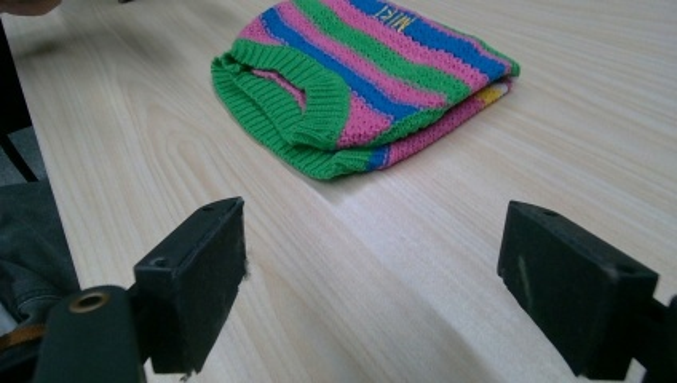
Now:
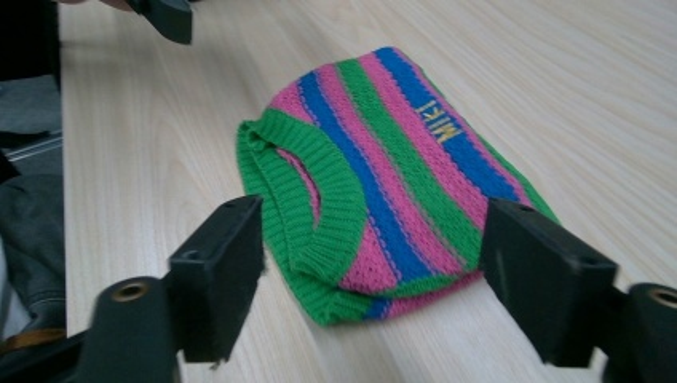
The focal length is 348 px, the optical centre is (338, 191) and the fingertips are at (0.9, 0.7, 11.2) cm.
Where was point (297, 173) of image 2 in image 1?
[277, 83]
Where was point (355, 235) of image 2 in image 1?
[343, 105]
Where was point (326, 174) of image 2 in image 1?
[304, 77]
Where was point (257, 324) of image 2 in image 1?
[266, 201]
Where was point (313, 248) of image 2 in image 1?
[307, 121]
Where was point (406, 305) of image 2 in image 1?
[404, 149]
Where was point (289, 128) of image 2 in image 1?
[261, 51]
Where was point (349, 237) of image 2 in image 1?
[338, 107]
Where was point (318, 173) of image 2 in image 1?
[296, 77]
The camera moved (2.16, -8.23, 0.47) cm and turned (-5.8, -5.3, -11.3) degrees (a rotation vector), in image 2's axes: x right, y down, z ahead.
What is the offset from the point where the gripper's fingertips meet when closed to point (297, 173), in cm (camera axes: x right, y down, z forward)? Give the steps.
Same point in image 1: (277, 83)
Lens distortion: small
Corrected for the turn = (277, 83) rotated by (5.8, 5.3, 11.3) degrees = (334, 37)
Shift in y = 37 − 173 = -136 px
Pixels from centre = 37 − 191 = -154 px
Depth = (focal length × move down − pixels from centre × move ahead) ÷ shift = (348 × (-8.23) − (-154) × 0.47) ÷ (-136) = (-2864.04 − (-72.38)) ÷ (-136) = -2791.66 ÷ (-136) = 20.5 cm
Right of the camera = (x − centre x) × depth ÷ focal length = (297 − 338) × 20.5 ÷ 348 = -2.4 cm
Down from the camera = (y − centre y) × depth ÷ focal length = (173 − 191) × 20.5 ÷ 348 = -1.1 cm
Offset = (right, down, depth) − fingertips = (-2.4, -1.1, 20.5) − (0.9, 0.7, 11.2) = (-3.3, -1.8, 9.3) cm
Is that point where the fingertips would close? no
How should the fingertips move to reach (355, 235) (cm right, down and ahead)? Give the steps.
Same point in image 1: (343, 105)
Lens distortion: small
Corrected for the turn = (343, 105) rotated by (5.8, 5.3, 11.3) degrees = (397, 72)
Shift in y = 72 − 235 = -163 px
Pixels from centre = 72 − 191 = -119 px
Depth = (focal length × move down − pixels from centre × move ahead) ÷ shift = (348 × (-8.23) − (-119) × 0.47) ÷ (-163) = (-2864.04 − (-55.93)) ÷ (-163) = -2808.11 ÷ (-163) = 17.2 cm
Right of the camera = (x − centre x) × depth ÷ focal length = (355 − 338) × 17.2 ÷ 348 = 0.8 cm
Down from the camera = (y − centre y) × depth ÷ focal length = (235 − 191) × 17.2 ÷ 348 = 2.2 cm
Offset = (right, down, depth) − fingertips = (0.8, 2.2, 17.2) − (0.9, 0.7, 11.2) = (-0.1, 1.5, 6.0) cm
Is that point where the fingertips would close? no
